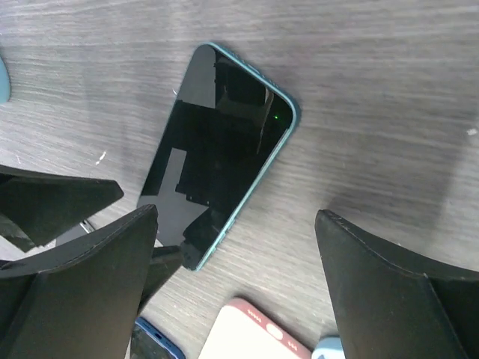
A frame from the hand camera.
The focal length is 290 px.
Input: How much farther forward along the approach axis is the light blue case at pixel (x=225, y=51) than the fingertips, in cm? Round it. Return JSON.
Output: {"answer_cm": 7}
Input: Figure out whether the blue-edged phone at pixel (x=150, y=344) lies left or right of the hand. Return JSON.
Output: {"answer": "left"}
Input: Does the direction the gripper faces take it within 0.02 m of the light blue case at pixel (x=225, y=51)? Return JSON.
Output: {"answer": false}
